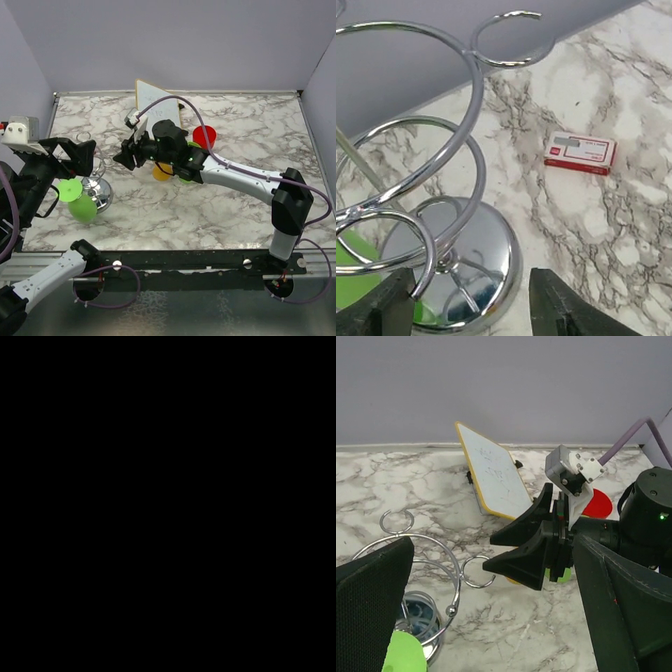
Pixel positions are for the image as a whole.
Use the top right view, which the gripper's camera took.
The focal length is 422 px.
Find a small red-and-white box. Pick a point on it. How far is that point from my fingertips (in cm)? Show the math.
Where the fingertips would meet: pixel (472, 275), depth ≈ 14.9 cm
Small red-and-white box: pixel (579, 154), depth ≈ 44.0 cm
Forward = object depth - fingertip depth = 44.0 - 14.9 = 29.1 cm
Right of the fingertips ≈ 9.9 cm
Down from the fingertips ≈ -9.1 cm
Total distance = sqrt(forward^2 + right^2 + down^2) = sqrt(29.1^2 + 9.9^2 + (-9.1)^2) = 32.1 cm
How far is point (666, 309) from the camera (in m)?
0.37
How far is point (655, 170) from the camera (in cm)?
43.2
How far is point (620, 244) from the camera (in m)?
0.40
